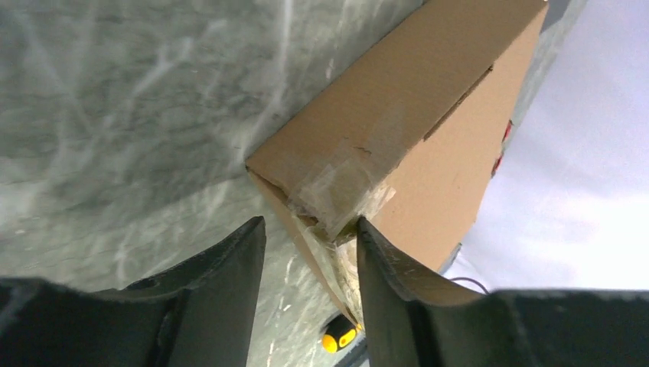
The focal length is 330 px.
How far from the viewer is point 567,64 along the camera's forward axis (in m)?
0.614

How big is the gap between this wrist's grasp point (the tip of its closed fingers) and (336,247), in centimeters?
1.9

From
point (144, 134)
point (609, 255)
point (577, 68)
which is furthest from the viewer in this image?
point (609, 255)

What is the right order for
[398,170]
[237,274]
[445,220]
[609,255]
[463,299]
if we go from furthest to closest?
[609,255] > [445,220] > [398,170] > [237,274] > [463,299]

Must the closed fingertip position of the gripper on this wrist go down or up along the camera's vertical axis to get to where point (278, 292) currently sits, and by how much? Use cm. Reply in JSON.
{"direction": "down", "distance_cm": 6.6}

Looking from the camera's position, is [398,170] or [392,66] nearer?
[398,170]

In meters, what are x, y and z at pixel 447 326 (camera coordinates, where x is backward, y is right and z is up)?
(-0.047, 0.018, -0.020)

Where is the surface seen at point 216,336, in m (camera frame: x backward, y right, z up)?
(-0.081, -0.026, -0.037)

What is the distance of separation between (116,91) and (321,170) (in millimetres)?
79

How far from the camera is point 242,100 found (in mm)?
145

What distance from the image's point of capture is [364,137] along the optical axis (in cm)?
14.8

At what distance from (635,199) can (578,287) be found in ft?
0.719

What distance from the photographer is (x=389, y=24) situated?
19.2cm

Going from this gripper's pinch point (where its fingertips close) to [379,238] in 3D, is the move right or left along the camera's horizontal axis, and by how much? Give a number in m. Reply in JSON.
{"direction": "right", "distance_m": 0.026}

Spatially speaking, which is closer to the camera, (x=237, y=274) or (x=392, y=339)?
(x=392, y=339)

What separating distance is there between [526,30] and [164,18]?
0.175 m

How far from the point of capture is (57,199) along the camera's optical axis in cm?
11.0

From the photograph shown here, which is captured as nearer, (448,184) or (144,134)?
(144,134)

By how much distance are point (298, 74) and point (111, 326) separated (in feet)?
0.450

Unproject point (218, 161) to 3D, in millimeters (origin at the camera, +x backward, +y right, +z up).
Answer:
(-151, -48, 11)

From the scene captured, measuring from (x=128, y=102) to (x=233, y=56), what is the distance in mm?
43

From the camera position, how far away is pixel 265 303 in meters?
0.252

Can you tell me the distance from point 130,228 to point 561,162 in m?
0.772

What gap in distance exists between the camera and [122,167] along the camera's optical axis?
0.394 feet

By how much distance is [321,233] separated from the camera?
0.133 meters

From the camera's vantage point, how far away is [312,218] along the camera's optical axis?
0.137 meters

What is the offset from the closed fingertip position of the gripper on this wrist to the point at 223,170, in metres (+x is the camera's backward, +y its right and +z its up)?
(-0.007, -0.041, 0.025)
